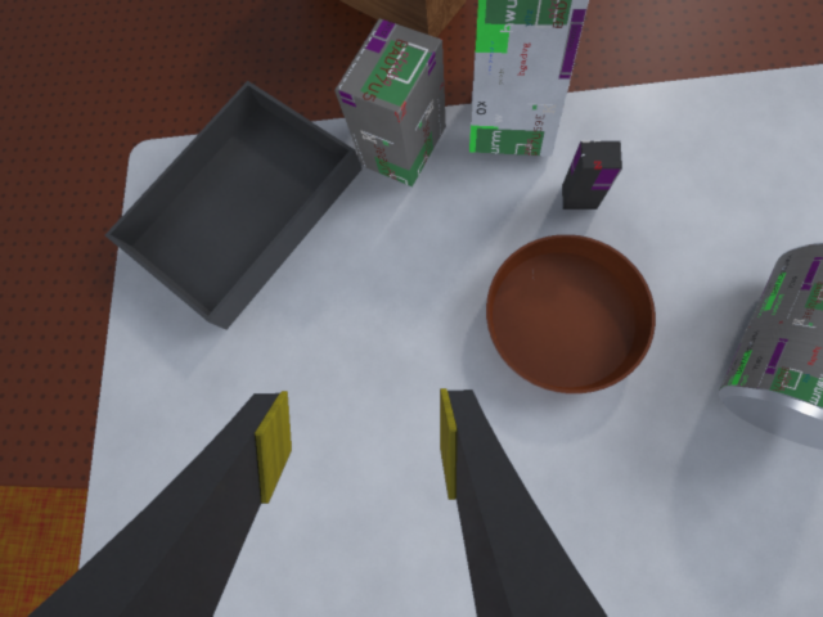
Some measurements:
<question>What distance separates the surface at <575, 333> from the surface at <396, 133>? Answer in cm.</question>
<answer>19.1</answer>
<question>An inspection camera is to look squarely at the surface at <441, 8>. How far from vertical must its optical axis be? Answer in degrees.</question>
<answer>90</answer>
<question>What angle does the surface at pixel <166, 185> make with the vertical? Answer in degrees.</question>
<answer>1</answer>
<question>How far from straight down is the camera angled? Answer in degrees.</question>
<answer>16</answer>
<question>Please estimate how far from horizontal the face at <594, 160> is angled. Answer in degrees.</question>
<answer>0</answer>
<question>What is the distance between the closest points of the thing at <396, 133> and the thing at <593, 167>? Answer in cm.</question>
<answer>10.9</answer>
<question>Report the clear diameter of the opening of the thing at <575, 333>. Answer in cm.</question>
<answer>11.0</answer>
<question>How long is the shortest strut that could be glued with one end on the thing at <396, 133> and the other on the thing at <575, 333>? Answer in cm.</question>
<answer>10.3</answer>
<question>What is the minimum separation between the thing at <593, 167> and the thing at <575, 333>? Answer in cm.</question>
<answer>3.1</answer>
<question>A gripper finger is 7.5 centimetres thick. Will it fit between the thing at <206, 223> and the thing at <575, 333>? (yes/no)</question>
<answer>Yes</answer>
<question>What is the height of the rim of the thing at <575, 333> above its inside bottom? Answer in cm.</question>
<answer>2.1</answer>
